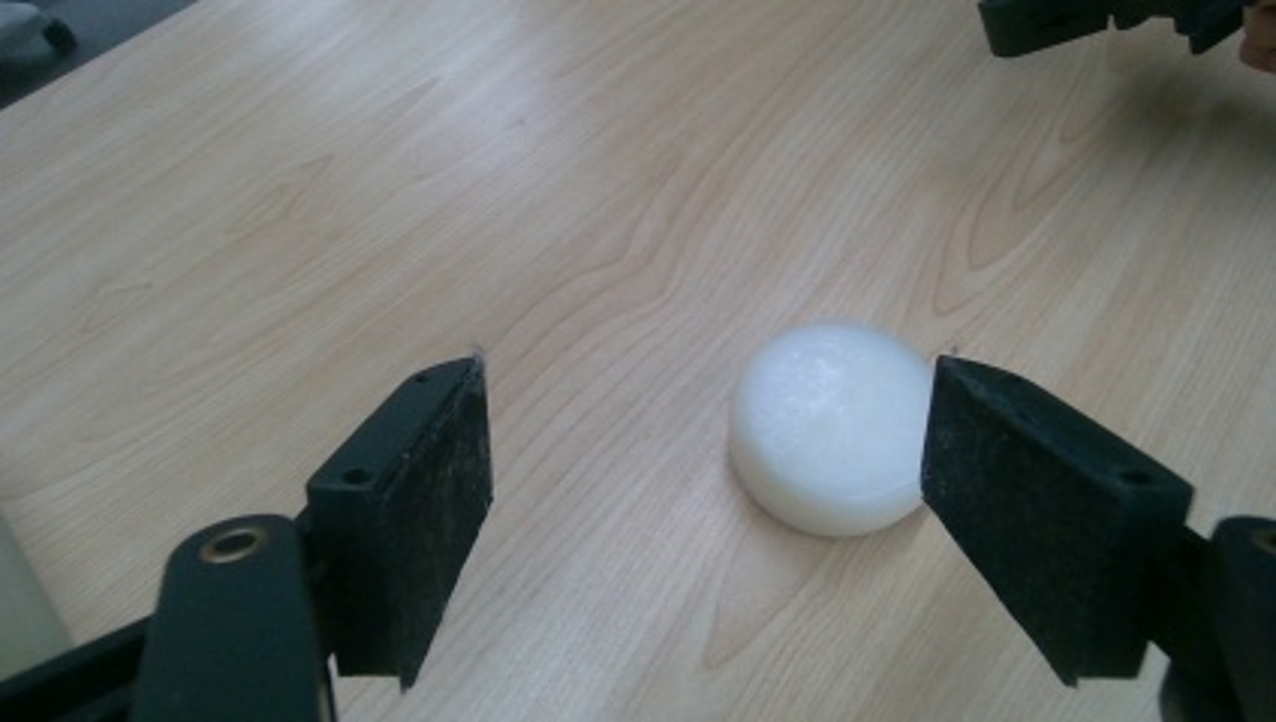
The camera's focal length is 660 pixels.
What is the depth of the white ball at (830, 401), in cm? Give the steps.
True span ≈ 6.4 cm
Endpoints: (817, 534), (838, 327)
Apparent span = sqrt((838 - 817)^2 + (534 - 327)^2) = 208 px
Distance = focal length * true span / apparent span = 660 * 6.4 / 208 = 20.3 cm
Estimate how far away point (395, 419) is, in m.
0.082
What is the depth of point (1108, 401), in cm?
22.5
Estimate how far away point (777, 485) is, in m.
0.189
